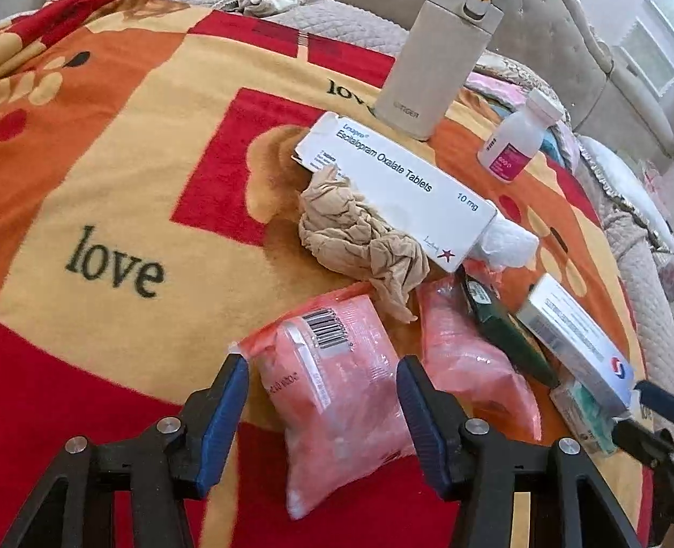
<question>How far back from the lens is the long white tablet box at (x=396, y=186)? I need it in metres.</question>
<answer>Estimated at 0.17 metres.</answer>
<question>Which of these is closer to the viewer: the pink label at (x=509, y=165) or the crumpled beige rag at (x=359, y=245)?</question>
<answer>Looks like the crumpled beige rag.</answer>
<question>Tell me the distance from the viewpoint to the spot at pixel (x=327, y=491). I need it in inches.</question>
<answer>It's 4 inches away.</answer>
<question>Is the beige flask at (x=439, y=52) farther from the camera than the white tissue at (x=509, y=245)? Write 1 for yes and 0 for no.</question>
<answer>1</answer>
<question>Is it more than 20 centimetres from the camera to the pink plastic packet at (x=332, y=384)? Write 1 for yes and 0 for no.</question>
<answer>0</answer>
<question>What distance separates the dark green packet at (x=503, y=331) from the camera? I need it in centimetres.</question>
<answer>Estimated at 15 centimetres.</answer>
